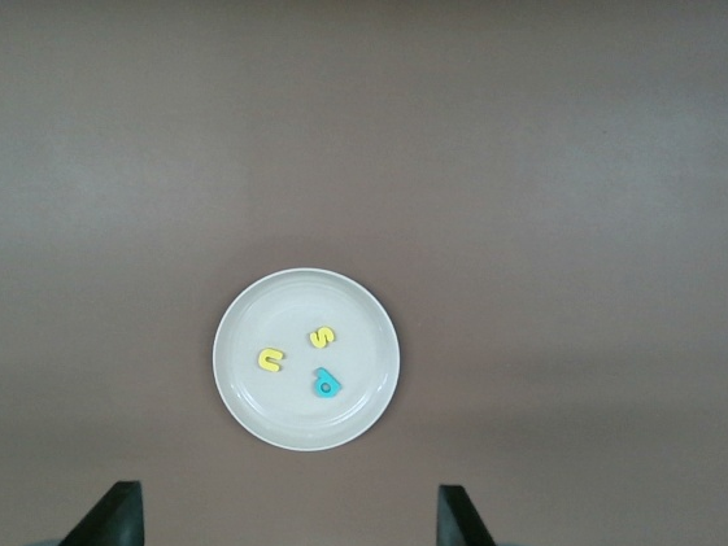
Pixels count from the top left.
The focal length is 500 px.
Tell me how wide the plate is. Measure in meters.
roughly 0.198 meters
